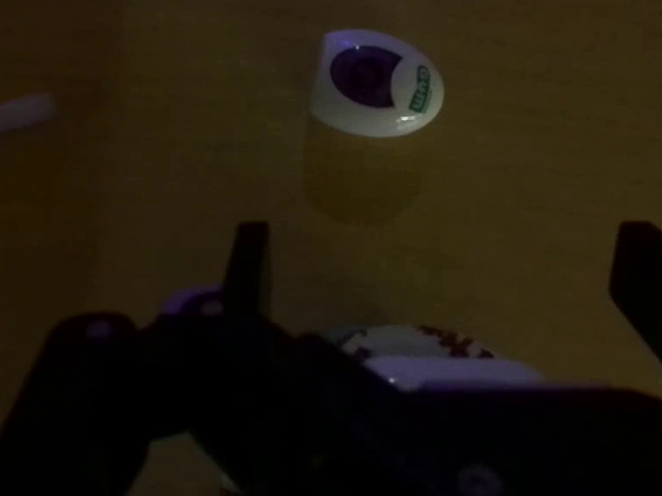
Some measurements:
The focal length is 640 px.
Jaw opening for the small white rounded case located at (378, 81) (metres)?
0.05 m.
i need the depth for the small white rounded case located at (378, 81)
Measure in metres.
0.24 m.
